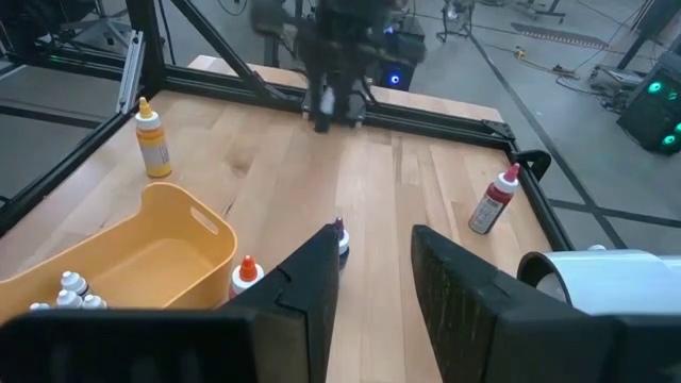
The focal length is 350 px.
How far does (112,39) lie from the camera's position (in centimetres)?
270.1

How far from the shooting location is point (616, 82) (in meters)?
3.502

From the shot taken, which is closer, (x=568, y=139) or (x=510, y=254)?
(x=510, y=254)

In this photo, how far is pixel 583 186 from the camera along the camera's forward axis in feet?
7.336

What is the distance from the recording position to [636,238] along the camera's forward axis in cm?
191.6

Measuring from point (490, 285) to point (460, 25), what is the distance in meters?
4.855

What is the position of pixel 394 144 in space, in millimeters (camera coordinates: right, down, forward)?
(105, -91, 671)

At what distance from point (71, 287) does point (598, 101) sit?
4344 millimetres

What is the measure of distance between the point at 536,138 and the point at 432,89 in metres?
0.932

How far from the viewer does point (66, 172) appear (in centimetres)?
48.1

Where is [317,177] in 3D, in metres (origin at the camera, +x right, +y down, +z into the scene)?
(-0.036, -0.023, 0.560)

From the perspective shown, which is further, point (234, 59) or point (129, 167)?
point (234, 59)

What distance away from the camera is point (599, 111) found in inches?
128.11

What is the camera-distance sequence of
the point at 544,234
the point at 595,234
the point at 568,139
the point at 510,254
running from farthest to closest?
the point at 568,139 → the point at 595,234 → the point at 544,234 → the point at 510,254

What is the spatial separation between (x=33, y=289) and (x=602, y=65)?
15.887ft

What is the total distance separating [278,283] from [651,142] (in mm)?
3699

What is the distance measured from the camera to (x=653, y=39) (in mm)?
3568

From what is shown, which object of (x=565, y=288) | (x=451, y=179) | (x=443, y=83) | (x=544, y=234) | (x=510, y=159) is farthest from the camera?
(x=443, y=83)

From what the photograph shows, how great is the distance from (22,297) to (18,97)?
214.7 cm

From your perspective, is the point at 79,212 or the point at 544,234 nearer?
the point at 79,212

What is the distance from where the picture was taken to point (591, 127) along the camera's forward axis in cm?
295.6

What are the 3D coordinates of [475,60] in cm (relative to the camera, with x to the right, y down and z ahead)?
(149.3, -145.0, 380.0)

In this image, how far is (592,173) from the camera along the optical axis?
7.807 feet
